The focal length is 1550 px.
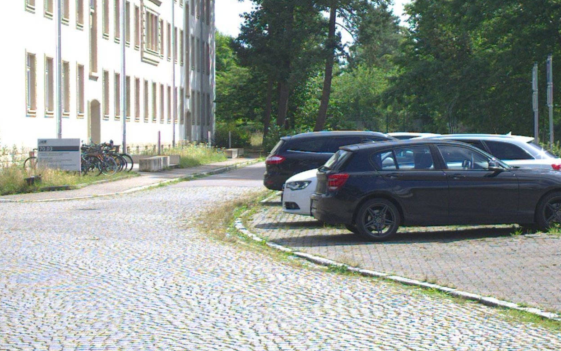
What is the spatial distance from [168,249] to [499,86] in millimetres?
51187

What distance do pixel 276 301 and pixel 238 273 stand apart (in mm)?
2882

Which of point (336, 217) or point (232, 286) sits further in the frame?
point (336, 217)

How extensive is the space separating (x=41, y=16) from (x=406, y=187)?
31663 millimetres

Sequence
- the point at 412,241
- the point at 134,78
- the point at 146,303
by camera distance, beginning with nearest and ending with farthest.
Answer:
1. the point at 146,303
2. the point at 412,241
3. the point at 134,78

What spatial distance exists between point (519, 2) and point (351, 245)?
45.7 m

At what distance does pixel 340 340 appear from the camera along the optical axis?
11.4 m

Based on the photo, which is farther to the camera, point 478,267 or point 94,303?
point 478,267

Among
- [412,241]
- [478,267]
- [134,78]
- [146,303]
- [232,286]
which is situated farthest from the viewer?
[134,78]

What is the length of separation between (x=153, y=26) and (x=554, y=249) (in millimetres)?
58114

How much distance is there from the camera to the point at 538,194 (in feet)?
73.9

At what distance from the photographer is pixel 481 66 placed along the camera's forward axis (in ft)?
225

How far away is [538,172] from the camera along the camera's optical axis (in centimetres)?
2247

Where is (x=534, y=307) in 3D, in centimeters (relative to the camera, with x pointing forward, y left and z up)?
(1434, -235, -121)

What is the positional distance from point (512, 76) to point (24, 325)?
182 ft

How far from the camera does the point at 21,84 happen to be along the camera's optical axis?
49.2 m

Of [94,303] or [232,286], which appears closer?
[94,303]

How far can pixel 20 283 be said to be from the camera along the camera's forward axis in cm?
1598

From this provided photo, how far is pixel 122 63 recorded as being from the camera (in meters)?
68.2

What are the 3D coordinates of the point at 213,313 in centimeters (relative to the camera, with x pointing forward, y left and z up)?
(1321, 57, -117)

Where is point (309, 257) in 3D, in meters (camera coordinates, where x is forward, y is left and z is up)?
(20.37, -0.38, -1.08)

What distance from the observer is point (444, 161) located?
74.8ft

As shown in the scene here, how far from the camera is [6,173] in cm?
4590
